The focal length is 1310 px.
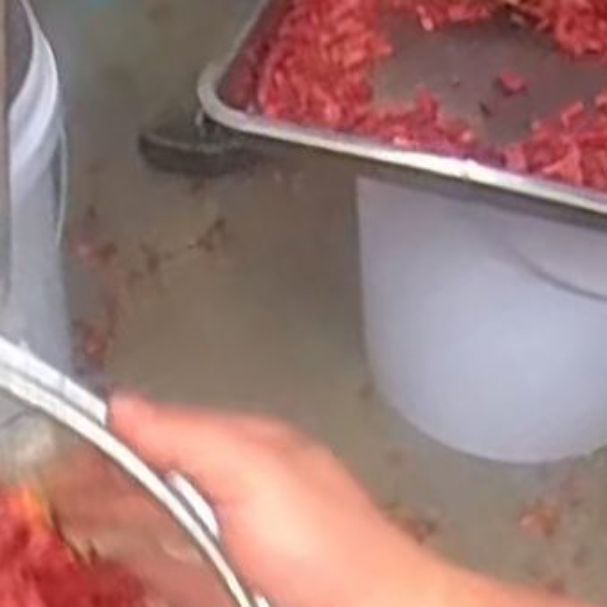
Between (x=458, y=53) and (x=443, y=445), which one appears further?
(x=443, y=445)

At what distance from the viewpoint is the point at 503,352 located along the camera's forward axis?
1.041 meters

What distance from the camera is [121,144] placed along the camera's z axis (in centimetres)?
144.4

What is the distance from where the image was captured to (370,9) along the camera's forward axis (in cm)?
89.1

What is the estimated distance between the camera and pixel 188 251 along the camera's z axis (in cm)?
129.3

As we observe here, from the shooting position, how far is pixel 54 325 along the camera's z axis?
0.992 metres

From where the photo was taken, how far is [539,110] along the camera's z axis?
826 mm

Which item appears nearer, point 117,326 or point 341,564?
point 341,564

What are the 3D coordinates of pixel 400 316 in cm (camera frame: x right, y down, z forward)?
(8.2, 1.1, 109.3)

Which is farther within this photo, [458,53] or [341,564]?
[458,53]

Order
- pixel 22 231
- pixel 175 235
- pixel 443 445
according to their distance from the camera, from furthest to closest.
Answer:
pixel 175 235 > pixel 443 445 > pixel 22 231

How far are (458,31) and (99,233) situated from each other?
545mm

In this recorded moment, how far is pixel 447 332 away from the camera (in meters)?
1.060

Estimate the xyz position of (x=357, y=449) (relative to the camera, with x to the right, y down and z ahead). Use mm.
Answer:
(49, 131, 1171)

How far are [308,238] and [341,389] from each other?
169 mm

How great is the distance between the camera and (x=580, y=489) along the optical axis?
3.605 ft

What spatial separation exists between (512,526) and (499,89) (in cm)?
40.4

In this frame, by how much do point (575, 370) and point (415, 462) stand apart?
0.179m

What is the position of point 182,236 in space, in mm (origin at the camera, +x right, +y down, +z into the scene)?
(-118, -66, 1307)

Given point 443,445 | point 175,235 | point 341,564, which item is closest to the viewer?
point 341,564

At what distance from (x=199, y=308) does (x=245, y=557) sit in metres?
0.811

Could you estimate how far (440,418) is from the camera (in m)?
1.122

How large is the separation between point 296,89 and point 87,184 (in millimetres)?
567
